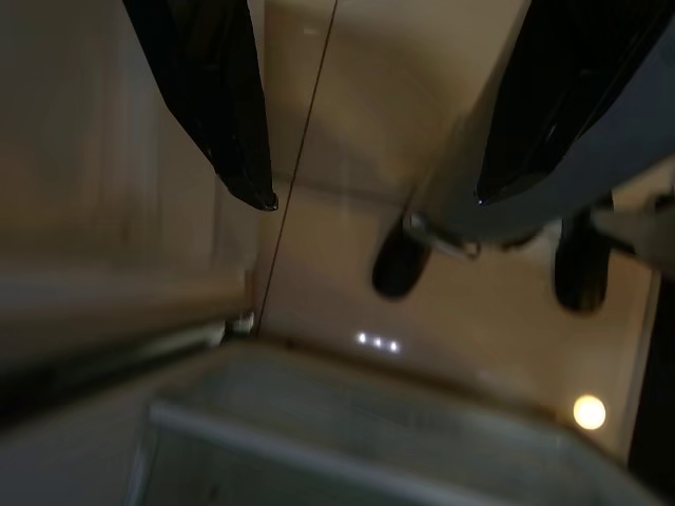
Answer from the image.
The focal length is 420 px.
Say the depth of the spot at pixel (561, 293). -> Close to 628 mm.
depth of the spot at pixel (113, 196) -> Estimated at 311 mm.
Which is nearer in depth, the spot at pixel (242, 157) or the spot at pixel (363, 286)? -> That's the spot at pixel (242, 157).
